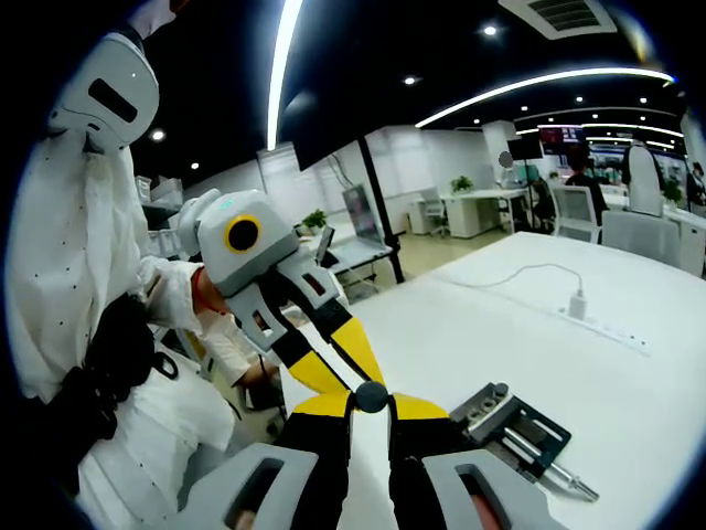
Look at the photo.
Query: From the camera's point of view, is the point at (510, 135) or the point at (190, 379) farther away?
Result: The point at (510, 135) is the more distant one.
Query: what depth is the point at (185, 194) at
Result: The point at (185, 194) sits about 3.38 metres away.
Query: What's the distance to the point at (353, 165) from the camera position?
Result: About 4.42 metres.
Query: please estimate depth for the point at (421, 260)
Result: The depth is 3.33 metres.
